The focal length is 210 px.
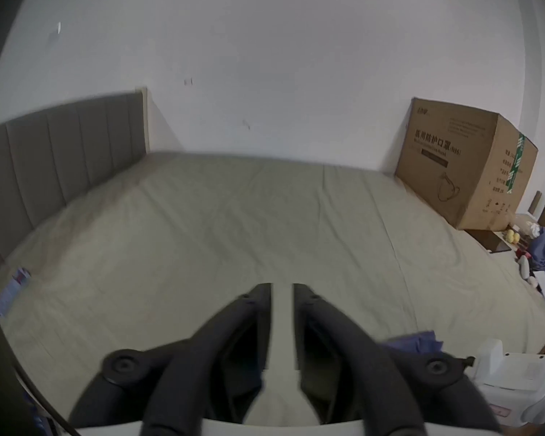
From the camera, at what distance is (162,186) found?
663 millimetres

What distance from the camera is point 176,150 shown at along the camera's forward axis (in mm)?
1052

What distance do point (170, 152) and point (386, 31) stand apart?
1.378m

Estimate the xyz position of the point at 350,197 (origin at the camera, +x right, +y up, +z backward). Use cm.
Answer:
(29.6, 7.5, -73.7)

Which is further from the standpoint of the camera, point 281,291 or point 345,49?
point 345,49

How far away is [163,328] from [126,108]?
0.975m

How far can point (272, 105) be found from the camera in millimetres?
929

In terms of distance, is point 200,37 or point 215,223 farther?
point 200,37

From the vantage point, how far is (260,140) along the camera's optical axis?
40.63 inches

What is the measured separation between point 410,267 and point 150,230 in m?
0.661

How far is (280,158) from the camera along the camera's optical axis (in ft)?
3.556

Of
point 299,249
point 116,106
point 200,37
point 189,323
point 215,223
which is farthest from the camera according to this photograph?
point 200,37

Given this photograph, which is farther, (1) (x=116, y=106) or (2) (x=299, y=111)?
(2) (x=299, y=111)

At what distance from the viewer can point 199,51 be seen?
76.1 cm

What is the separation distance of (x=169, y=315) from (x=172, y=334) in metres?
0.036

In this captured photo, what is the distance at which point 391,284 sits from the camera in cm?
39.2

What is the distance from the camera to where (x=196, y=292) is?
1.134 feet

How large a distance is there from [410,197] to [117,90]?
170.2cm

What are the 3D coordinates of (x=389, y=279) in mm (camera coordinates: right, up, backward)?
(262, -145, -404)

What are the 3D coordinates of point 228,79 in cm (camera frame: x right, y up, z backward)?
(-23.2, 68.0, -85.4)

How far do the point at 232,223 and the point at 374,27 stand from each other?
1.179m

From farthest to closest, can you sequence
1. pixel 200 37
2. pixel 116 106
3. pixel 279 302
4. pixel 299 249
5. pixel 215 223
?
pixel 200 37, pixel 116 106, pixel 215 223, pixel 299 249, pixel 279 302

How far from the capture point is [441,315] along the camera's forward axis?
311mm
